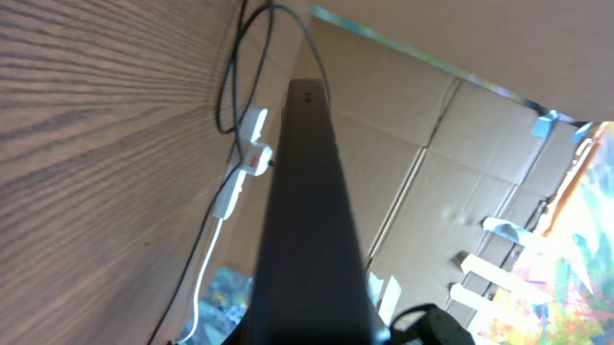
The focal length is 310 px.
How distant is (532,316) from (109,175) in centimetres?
131.6

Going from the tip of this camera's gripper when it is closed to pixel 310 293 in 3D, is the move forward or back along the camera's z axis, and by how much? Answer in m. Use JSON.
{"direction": "back", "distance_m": 0.047}

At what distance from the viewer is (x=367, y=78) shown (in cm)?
87.6

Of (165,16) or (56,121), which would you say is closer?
(56,121)

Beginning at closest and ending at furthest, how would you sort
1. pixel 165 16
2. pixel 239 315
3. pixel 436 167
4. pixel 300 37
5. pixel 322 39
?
pixel 165 16
pixel 300 37
pixel 322 39
pixel 436 167
pixel 239 315

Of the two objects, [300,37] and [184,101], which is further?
[300,37]

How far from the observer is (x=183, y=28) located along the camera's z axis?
0.700ft

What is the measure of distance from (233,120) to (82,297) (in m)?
0.272

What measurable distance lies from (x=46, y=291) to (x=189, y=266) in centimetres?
36.3

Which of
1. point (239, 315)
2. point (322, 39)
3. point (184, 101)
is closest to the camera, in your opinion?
point (184, 101)

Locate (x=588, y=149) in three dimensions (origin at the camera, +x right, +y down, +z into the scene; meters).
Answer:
(0.813, -0.067, 0.893)

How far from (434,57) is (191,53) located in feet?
2.362

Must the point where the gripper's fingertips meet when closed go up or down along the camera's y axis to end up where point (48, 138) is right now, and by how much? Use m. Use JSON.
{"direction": "up", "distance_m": 0.049}

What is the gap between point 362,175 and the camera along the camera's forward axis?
943 mm

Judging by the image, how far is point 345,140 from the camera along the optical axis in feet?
3.017

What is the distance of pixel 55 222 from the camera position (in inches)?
6.34

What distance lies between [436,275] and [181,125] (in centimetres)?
98.8

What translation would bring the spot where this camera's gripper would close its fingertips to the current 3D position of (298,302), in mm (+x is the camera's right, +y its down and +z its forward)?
(0, -14, -48)

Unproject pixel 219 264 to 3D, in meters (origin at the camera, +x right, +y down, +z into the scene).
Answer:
(-0.264, 0.274, 0.928)

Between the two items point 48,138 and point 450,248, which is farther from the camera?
point 450,248

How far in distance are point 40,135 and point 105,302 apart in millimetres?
181

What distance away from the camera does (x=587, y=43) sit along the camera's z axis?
17.83 inches

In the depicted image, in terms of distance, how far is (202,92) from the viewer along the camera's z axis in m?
0.291

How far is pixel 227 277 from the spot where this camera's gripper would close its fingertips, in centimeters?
105.4

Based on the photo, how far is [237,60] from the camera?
12.82 inches

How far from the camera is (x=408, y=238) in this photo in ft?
3.233

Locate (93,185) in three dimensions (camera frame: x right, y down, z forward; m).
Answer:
(-0.125, 0.007, 0.181)
